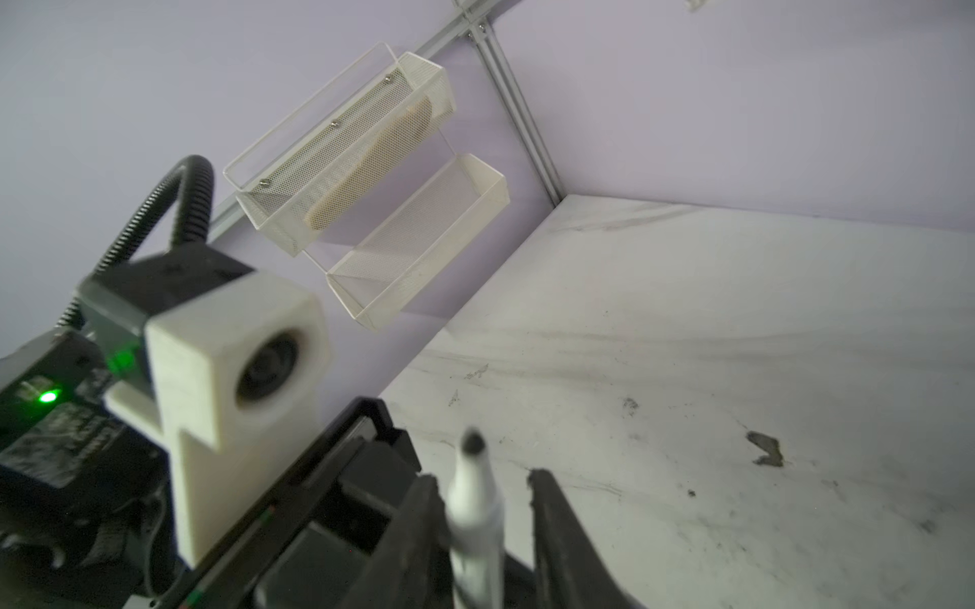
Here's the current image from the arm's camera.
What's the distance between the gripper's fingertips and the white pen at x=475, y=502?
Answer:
approx. 28 mm
